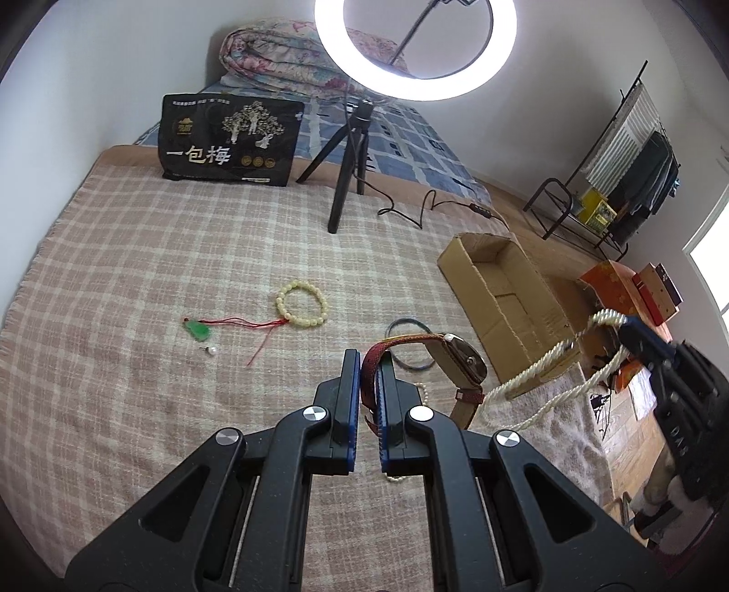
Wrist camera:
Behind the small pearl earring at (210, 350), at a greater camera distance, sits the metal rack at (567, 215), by 125.0cm.
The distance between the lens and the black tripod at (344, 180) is 39.5cm.
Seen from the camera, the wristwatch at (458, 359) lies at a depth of 12.0cm.
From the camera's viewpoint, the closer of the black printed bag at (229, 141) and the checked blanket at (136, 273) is the checked blanket.
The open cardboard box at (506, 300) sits 45.7cm from the camera.
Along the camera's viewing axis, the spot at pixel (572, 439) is 31.6cm out.
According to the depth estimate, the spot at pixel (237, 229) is 35.1cm from the camera.
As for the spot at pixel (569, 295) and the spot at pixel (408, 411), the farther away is the spot at pixel (569, 295).
